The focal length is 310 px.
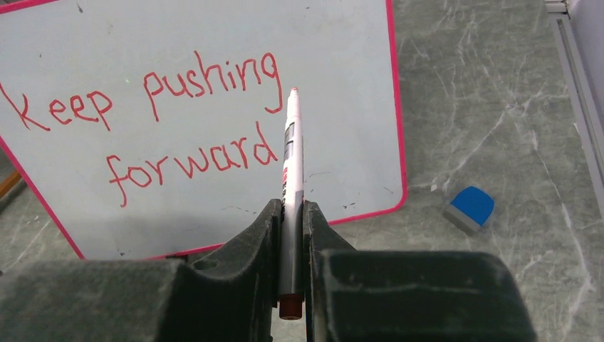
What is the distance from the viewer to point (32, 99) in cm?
30.1

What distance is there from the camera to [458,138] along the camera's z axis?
1.450ft

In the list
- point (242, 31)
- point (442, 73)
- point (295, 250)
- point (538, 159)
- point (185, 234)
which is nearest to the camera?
point (295, 250)

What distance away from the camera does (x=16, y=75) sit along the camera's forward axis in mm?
291

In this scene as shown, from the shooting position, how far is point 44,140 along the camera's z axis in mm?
319

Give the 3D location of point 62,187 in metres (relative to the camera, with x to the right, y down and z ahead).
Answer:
(-0.274, 0.020, 0.341)

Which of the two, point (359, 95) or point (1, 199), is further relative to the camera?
point (1, 199)

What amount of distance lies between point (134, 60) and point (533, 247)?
1.588ft

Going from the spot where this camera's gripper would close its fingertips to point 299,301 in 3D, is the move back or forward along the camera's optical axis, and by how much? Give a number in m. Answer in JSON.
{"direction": "back", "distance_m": 0.043}

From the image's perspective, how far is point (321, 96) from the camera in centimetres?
31.7

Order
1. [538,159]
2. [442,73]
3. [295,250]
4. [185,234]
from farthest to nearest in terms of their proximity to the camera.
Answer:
[442,73] → [538,159] → [185,234] → [295,250]

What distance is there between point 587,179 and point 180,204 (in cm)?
51.3

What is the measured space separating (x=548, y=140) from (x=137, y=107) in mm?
519

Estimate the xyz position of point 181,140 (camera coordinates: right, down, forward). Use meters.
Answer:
(-0.135, -0.032, 0.330)

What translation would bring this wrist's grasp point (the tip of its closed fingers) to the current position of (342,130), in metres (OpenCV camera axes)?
(0.044, -0.061, 0.184)

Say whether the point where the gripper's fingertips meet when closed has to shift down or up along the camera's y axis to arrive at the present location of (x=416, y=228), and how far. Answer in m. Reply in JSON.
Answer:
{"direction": "down", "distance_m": 0.057}

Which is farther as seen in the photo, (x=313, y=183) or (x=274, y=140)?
(x=313, y=183)

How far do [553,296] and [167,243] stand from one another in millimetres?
456

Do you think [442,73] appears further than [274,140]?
Yes

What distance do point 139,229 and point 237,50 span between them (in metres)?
0.244

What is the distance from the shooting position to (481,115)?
45.3cm

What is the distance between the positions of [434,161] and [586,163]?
192 millimetres

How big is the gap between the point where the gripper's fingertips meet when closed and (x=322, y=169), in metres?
0.207

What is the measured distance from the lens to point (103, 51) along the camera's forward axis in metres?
0.287

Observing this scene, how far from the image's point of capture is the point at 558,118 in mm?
437

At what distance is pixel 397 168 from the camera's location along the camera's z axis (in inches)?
14.08

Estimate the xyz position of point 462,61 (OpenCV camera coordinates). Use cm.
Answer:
(25.3, -17.6, 50.2)
